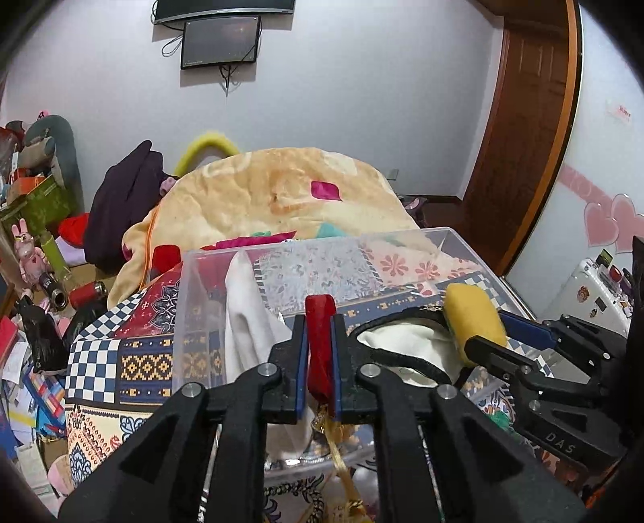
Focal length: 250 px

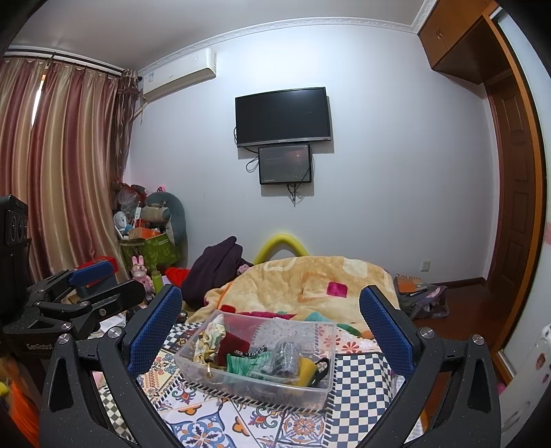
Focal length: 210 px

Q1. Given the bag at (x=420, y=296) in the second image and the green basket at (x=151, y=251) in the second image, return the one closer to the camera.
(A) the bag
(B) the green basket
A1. A

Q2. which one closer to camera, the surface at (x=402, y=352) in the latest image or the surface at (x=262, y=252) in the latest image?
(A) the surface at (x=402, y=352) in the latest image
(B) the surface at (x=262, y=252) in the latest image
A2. A

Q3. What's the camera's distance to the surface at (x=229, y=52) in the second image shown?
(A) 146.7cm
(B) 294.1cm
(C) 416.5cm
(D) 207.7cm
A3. A

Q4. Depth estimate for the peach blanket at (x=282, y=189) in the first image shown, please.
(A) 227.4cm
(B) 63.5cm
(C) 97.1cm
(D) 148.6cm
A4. B

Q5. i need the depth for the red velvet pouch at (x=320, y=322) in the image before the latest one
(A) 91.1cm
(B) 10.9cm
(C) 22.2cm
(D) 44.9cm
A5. B

